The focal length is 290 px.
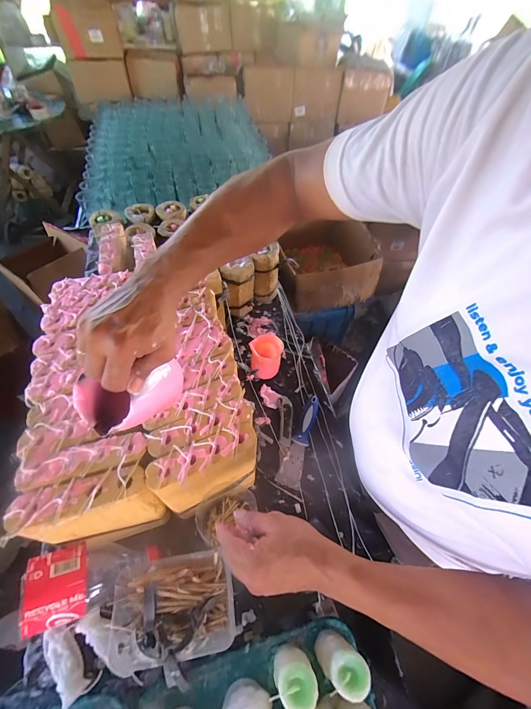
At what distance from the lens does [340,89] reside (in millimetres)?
1922

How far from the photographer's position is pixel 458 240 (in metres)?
0.235

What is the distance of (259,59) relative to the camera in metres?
1.690

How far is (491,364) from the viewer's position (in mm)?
209

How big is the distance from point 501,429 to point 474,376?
4.3cm

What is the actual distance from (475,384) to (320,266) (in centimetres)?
117.1

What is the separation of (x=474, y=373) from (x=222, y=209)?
0.310 metres

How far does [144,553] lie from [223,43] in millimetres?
2497

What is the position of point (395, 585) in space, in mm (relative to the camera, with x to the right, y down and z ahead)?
(139, 247, 311)

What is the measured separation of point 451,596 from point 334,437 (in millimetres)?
363

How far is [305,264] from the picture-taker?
130.3cm

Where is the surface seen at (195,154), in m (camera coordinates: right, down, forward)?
(-0.305, -0.865, 1.260)

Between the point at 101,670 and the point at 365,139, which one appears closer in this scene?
the point at 365,139

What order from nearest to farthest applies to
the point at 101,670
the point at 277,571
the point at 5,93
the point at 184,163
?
the point at 277,571
the point at 101,670
the point at 184,163
the point at 5,93

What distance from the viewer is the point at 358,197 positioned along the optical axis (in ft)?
1.010

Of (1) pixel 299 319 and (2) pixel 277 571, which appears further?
(1) pixel 299 319

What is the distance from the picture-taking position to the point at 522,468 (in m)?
0.192

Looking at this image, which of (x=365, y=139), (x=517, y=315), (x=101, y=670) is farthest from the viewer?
(x=101, y=670)

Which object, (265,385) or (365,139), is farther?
(265,385)

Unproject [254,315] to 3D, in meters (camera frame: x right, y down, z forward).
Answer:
(-0.034, -0.117, 0.885)

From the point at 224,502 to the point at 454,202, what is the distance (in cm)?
56.1

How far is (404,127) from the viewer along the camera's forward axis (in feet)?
0.842

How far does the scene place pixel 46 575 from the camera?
40.7 centimetres
